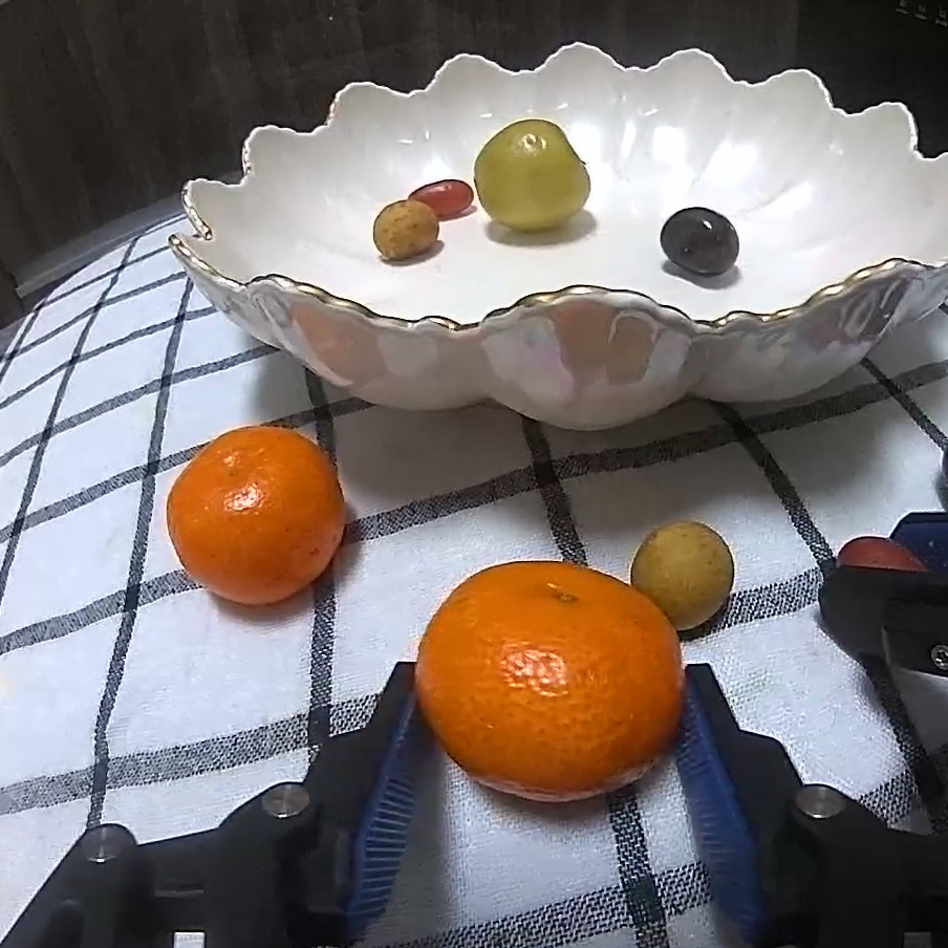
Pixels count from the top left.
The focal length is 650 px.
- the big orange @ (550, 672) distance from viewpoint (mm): 94
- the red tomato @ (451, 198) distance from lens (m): 0.27
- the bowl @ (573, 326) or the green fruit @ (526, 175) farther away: green fruit
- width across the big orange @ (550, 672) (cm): 4
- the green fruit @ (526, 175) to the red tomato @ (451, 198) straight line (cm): 6
